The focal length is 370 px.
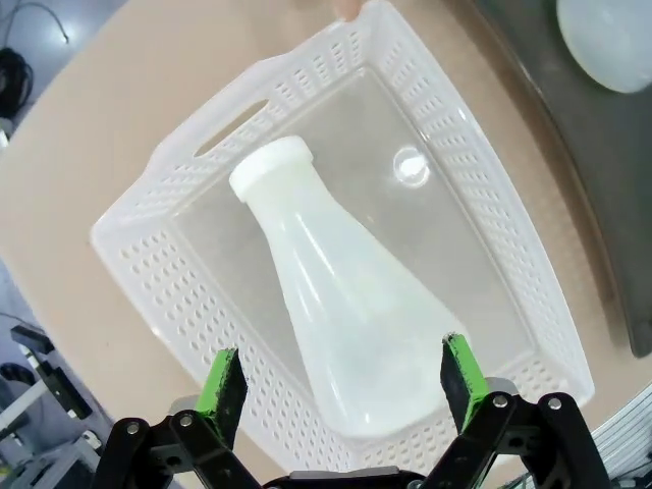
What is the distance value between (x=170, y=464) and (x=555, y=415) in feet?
0.377

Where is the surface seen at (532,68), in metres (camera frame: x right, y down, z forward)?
(0.149, -0.130, 0.214)

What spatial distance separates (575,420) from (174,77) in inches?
11.58

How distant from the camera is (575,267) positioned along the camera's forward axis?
9.80 inches

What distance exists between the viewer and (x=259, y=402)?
9.31 inches

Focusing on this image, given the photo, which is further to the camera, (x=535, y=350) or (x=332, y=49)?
(x=535, y=350)

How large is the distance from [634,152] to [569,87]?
8.3cm

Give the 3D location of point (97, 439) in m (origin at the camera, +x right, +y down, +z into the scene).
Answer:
(-1.102, 0.917, 1.374)

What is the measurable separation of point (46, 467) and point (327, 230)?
87.18 inches

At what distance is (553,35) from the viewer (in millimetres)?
206

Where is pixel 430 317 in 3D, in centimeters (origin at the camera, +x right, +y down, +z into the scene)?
(5.6, 3.6, 19.2)

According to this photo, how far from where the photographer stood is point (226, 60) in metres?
0.230

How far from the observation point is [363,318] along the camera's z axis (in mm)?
186

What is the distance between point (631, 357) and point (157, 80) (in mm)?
491

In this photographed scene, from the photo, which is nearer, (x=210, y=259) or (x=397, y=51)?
(x=397, y=51)

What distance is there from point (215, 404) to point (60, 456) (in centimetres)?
206.6

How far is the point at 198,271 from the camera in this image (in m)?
0.262

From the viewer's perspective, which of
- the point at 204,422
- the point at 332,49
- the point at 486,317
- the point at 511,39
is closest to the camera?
the point at 204,422

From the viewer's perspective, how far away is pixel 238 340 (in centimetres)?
25.9

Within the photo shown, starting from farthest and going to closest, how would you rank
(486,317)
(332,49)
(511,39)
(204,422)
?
(486,317), (511,39), (332,49), (204,422)

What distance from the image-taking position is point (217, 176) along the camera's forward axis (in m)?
0.246

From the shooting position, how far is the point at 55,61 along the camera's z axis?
40.37 inches
